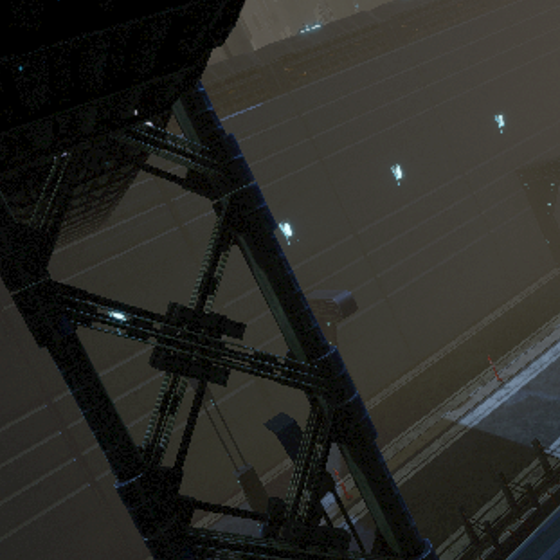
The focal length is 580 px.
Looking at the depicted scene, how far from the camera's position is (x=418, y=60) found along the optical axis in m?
23.4

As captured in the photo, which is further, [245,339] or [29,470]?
[245,339]

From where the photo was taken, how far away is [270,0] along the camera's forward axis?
37775 mm

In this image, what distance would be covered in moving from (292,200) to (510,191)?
10492 millimetres

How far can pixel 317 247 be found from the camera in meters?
21.9

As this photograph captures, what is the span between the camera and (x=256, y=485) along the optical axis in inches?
626

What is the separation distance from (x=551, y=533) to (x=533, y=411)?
4927 millimetres

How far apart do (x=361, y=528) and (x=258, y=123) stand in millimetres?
13689

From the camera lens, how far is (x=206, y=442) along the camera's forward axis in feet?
67.3

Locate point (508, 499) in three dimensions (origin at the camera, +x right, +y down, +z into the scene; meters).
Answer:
(5.02, 4.72, 12.67)

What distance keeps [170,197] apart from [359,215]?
7.36 metres

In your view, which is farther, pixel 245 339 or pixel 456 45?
pixel 456 45

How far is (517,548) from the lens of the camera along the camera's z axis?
1163 centimetres

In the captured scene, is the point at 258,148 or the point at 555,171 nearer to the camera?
the point at 258,148

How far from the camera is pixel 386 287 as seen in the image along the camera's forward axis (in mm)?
22691

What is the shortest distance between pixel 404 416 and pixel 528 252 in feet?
35.4

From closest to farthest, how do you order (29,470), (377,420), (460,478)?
(460,478), (29,470), (377,420)

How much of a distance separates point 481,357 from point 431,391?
2387mm

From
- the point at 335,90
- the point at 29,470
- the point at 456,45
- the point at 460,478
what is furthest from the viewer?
the point at 456,45

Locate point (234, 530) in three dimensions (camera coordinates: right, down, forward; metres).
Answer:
(-1.27, 7.53, 18.57)

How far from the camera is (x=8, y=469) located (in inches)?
722

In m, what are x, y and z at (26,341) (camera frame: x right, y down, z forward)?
(-7.70, 1.77, 18.66)

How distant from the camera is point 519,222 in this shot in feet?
82.1
